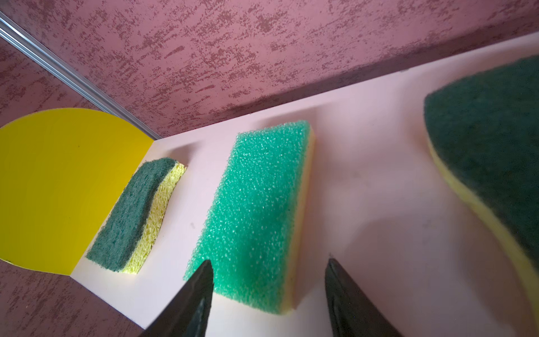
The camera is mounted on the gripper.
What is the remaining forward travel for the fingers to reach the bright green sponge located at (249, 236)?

about 0.02 meters

